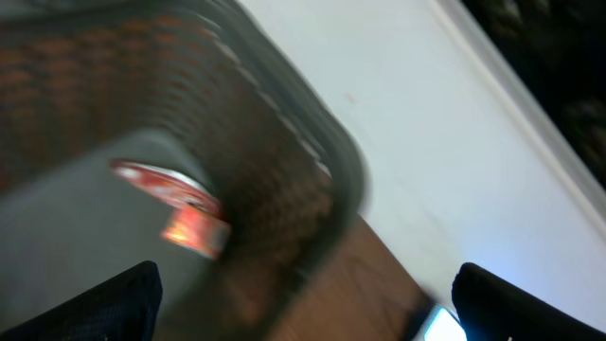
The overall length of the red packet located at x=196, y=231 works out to 80 millimeters.
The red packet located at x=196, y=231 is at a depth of 422 millimeters.
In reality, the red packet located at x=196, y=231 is 52 millimeters wide.
